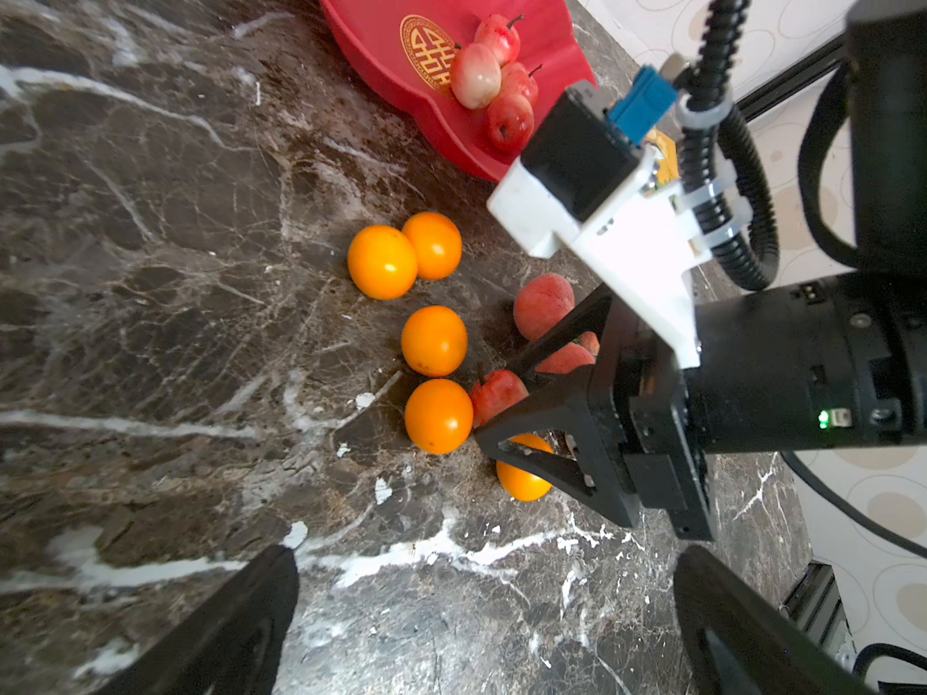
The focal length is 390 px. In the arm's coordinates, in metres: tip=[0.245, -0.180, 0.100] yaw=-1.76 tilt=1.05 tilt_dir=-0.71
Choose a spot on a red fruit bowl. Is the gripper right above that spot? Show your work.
Red fruit bowl: pixel (398, 37)
Going straight down, the gripper lands at: (338, 546)
Gap right in the image ≈ -0.003 m
Gap up in the image ≈ 0.285 m
Image right, in the arm's axes = (cos(yaw), sin(yaw)) = (cos(-1.76), sin(-1.76)) = (-0.188, -0.982)
Image up, in the arm's axes = (-sin(yaw), cos(yaw)) = (0.982, -0.188)
Move = gap right × image right + gap up × image up = -0.003 × (-0.188, -0.982) + 0.285 × (0.982, -0.188) = (0.280, -0.051) m
Goal = tip + move = (0.245, -0.180) + (0.280, -0.051) = (0.525, -0.231) m
Length of the move = √(0.280² + (-0.051)²) = 0.285 m
Lined up (within 0.02 m)? 0.285 ≥ 0.02, so no
